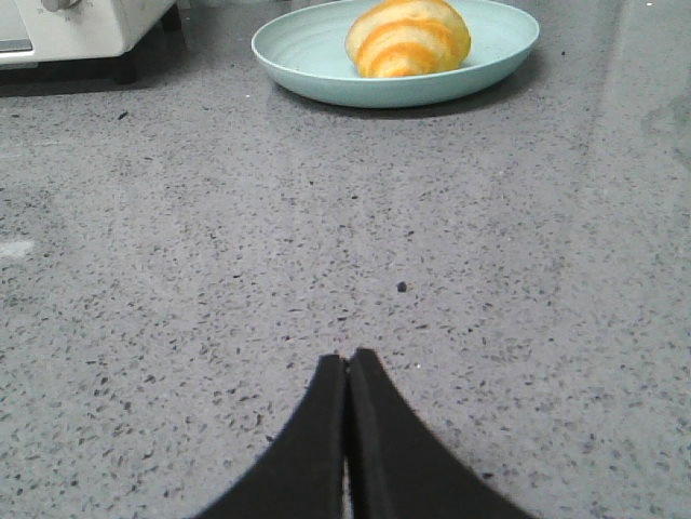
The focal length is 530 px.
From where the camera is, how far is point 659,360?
0.548 ft

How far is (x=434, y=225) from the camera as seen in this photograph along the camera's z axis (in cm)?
23.3

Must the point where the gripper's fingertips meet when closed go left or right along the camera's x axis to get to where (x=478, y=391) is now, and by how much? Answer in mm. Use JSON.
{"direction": "right", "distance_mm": 39}

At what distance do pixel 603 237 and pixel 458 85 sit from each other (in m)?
0.137

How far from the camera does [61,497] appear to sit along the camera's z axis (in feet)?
0.469

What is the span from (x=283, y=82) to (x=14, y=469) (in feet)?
0.859

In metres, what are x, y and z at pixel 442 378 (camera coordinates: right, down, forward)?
(0.029, 0.041, 0.167)

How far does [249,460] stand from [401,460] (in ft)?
0.290

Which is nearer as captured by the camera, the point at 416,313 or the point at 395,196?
the point at 416,313

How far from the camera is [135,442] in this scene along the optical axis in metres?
0.155

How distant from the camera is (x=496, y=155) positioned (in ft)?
0.916

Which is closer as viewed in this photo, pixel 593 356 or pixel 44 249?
pixel 593 356

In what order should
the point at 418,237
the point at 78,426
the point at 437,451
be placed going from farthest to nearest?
the point at 418,237 → the point at 78,426 → the point at 437,451

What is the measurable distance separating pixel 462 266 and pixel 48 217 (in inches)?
7.76

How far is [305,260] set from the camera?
21.9cm

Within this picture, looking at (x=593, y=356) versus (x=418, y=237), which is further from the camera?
(x=418, y=237)

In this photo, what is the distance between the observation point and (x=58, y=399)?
0.169m

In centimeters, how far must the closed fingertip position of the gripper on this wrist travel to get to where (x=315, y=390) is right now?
2.4

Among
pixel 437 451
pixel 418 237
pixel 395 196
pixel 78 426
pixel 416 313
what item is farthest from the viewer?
pixel 395 196

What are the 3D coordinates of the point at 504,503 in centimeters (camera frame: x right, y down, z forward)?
(1.8, 3.0, 6.3)

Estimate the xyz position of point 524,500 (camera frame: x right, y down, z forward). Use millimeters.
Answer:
(44, 64, 135)

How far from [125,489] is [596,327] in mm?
153

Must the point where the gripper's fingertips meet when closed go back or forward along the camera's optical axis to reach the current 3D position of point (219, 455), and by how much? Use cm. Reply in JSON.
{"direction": "forward", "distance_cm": 3.3}

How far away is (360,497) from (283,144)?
24.2 centimetres

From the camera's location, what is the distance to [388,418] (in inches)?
3.33

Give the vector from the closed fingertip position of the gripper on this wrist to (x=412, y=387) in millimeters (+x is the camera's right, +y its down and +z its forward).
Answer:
(19, 12, 47)

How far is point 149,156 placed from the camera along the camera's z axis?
0.994 feet
